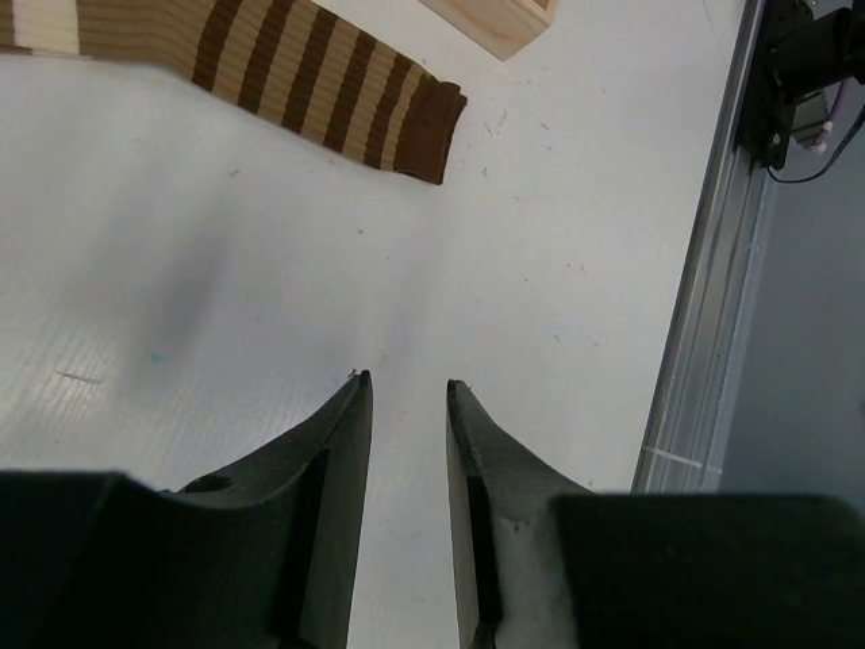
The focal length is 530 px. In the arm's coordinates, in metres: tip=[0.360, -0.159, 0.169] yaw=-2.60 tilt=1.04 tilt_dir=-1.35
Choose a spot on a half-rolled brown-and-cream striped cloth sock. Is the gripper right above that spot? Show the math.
Half-rolled brown-and-cream striped cloth sock: at (284, 60)
Going straight down, the gripper lands at: (286, 378)
Error right in the picture ≈ -0.010 m
Error up in the picture ≈ 0.174 m
Picture right, in the arm's axes = (cos(yaw), sin(yaw)) = (cos(-2.60), sin(-2.60)) = (-0.857, -0.516)
Picture up, in the arm's axes = (-sin(yaw), cos(yaw)) = (0.516, -0.857)
Move = error right * picture right + error up * picture up = -0.010 * (-0.857, -0.516) + 0.174 * (0.516, -0.857) = (0.098, -0.144) m
Target = tip + move = (0.360, -0.159) + (0.098, -0.144) = (0.458, -0.303) m
Length of the move = sqrt(0.098^2 + (-0.144)^2) = 0.174 m
Lined up (within 0.02 m)? 0.174 >= 0.02, so no
